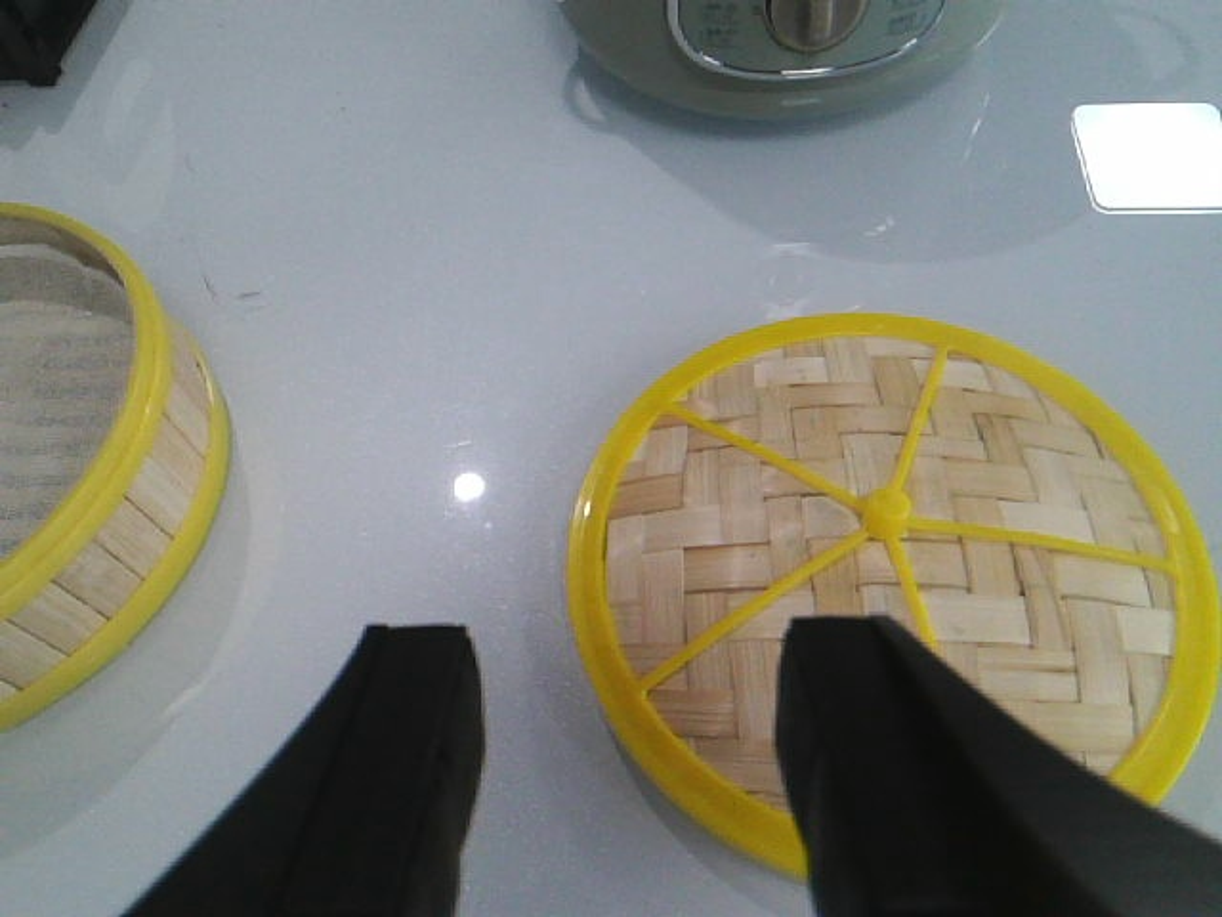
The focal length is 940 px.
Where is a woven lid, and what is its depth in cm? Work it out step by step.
Pixel: (905, 469)
Edges: (579, 640), (1188, 515)
Apparent size = sqrt((1188 - 579)^2 + (640 - 515)^2) = 622 px
Actual size ≈ 22.1 cm
Distance = focal length * actual size / apparent size = 940 * 22.1 / 622 = 33.4 cm
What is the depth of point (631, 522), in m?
0.351
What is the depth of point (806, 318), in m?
0.403
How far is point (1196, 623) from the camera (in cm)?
31.5
